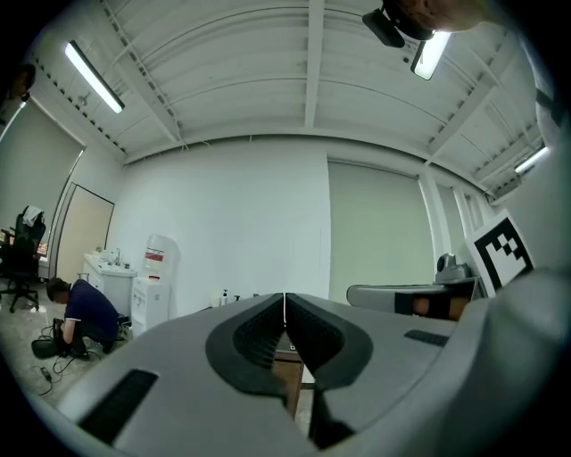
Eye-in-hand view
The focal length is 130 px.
distant one of the spot at x=316, y=287, the spot at x=336, y=216:
the spot at x=336, y=216
range offset the spot at x=269, y=130 behind the spot at x=203, y=278:
0.33 m
true distance the spot at x=269, y=130 to the spot at x=203, y=278:
1.86 m
closer: the spot at x=342, y=170 or the spot at x=343, y=263:
the spot at x=343, y=263
